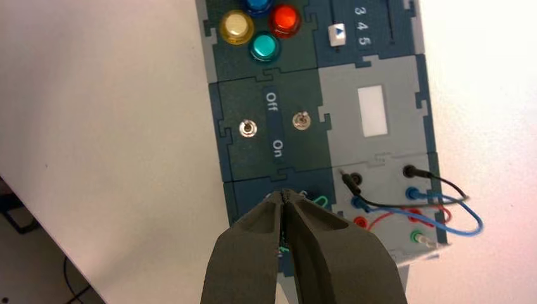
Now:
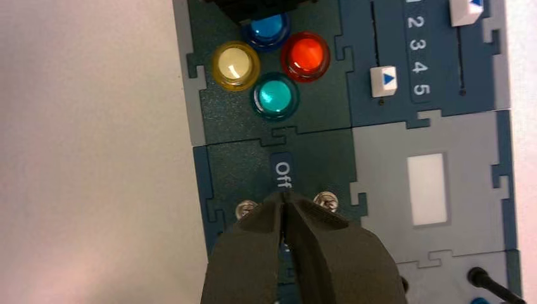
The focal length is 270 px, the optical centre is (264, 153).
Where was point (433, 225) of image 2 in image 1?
[378, 136]
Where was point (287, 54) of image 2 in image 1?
[272, 18]
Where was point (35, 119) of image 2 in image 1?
[81, 83]
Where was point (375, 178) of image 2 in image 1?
[336, 103]
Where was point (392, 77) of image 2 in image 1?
[342, 30]
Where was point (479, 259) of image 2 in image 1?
[410, 159]
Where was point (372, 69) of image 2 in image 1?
[329, 27]
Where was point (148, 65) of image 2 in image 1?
[168, 39]
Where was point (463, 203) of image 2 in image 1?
[397, 120]
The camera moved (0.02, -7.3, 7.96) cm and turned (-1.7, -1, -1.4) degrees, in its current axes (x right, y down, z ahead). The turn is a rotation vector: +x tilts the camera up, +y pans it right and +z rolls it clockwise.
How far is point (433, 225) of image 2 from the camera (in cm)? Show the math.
Same point in image 1: (378, 136)
Lens distortion: small
Without the rotation = (378, 136) rotated by (1.7, 1, 1.4) degrees = (384, 131)
Shift in y = 131 - 225 = -94 px
Pixels from centre = 131 - 153 = -22 px
Depth = (focal length · move down - pixels from centre · move ahead) / shift = (270 · (-7.3) - (-22) · 7.96) / (-94) = (-1971 - (-175.12)) / (-94) = -1795.88 / (-94) = 19.1 cm
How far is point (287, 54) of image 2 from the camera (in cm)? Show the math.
Same point in image 1: (272, 18)
Lens distortion: small
Without the rotation = (272, 18) rotated by (1.7, 1, 1.4) degrees = (280, 8)
Shift in y = 8 - 54 = -46 px
Pixels from centre = 8 - 153 = -145 px
Depth = (focal length · move down - pixels from centre · move ahead) / shift = (270 · (-7.3) - (-145) · 7.96) / (-46) = (-1971 - (-1154.2)) / (-46) = -816.8 / (-46) = 17.8 cm
